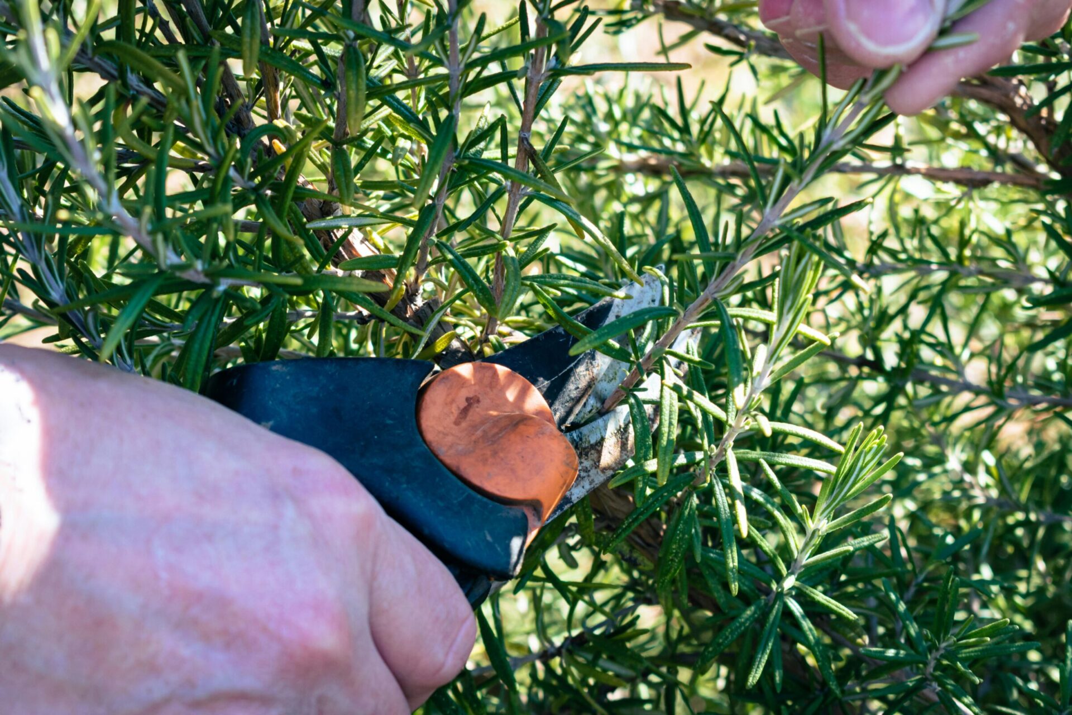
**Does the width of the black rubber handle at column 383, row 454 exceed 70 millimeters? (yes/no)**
No

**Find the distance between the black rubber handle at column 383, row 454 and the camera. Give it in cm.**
25.2

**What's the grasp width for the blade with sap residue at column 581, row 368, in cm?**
2.0

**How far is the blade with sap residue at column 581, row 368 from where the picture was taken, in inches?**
11.0

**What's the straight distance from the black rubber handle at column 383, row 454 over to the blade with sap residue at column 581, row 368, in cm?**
5.4

